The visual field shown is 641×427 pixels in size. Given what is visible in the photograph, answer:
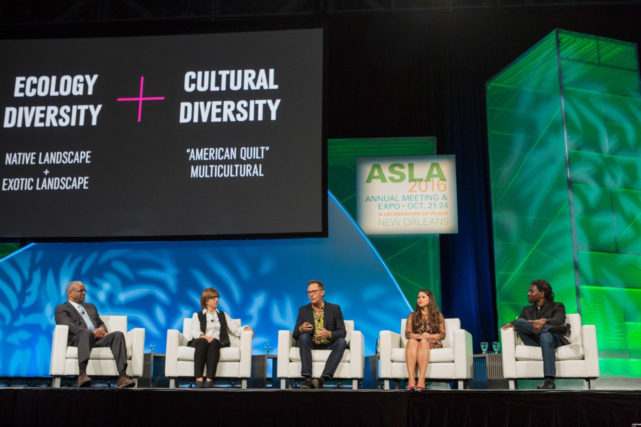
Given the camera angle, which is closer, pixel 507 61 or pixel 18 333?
pixel 18 333

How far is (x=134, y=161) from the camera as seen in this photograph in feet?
19.2

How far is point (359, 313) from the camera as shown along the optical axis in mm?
6027

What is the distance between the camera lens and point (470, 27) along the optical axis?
7.21 meters

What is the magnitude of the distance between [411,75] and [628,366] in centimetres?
368

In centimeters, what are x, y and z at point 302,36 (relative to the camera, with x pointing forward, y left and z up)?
(604, 16, 160)

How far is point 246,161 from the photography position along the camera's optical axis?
5.79m

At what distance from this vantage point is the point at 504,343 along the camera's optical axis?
4.60m

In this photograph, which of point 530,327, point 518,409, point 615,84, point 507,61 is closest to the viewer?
point 518,409

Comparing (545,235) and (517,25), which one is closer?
(545,235)

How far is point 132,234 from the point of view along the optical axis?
226 inches

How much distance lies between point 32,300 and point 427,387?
3579 mm

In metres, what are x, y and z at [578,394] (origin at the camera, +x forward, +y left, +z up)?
(3.65, -1.40, -0.98)

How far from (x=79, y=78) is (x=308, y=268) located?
2702mm

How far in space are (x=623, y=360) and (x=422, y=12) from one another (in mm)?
4063

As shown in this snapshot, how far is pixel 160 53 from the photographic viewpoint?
609 centimetres

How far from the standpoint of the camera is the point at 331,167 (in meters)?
7.09

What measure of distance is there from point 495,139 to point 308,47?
214cm

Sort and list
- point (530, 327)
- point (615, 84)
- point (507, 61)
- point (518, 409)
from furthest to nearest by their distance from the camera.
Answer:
point (507, 61)
point (615, 84)
point (530, 327)
point (518, 409)

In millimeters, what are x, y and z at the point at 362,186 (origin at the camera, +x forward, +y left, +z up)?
(6594, -412, 265)

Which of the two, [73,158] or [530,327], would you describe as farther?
[73,158]

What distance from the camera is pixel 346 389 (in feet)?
13.8

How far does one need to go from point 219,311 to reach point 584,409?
8.46 ft
